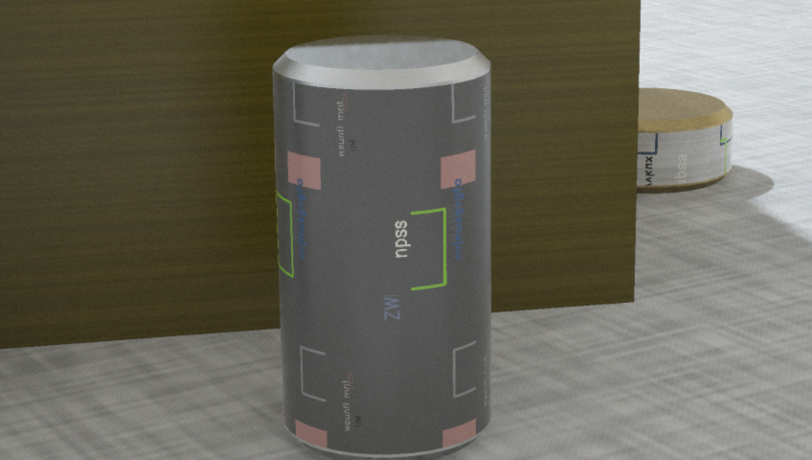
how far away is the can at (x=384, y=244) from the spot at (x=403, y=343)
Give it in millimetres. Roughly is fine.
=> I'd say 31 mm.
In terms of depth, which comes first from the camera: the spot at (x=725, y=280) or the can at (x=384, y=244)?
=> Going with the can at (x=384, y=244).
The spot at (x=725, y=280) and the spot at (x=107, y=436): distance (millimetres)? Roughly is fine.
=> Around 273 mm, point to point.
camera to the spot at (x=432, y=210) distance pls
Give it in millimetres. Roughly is fine.
=> I'd estimate 548 mm.
